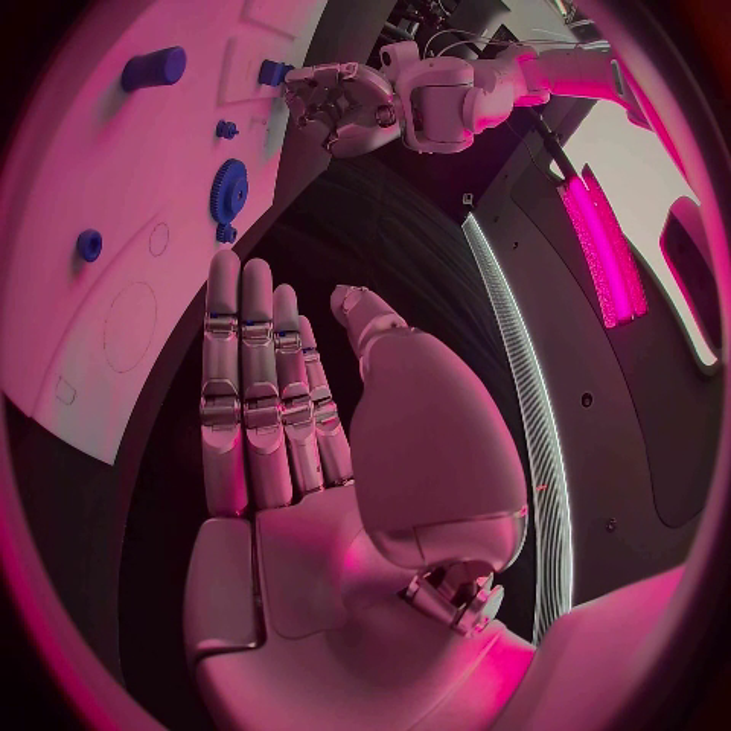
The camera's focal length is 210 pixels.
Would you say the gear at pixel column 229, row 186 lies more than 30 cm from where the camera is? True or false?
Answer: False.
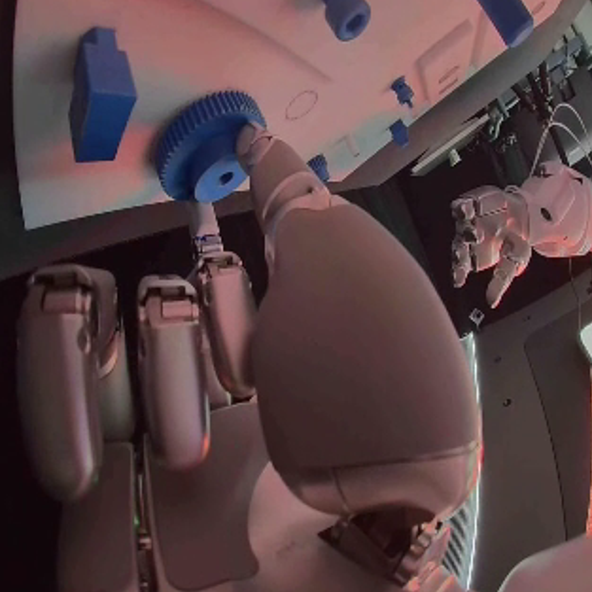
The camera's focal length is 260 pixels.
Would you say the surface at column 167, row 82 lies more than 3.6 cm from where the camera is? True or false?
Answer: True.
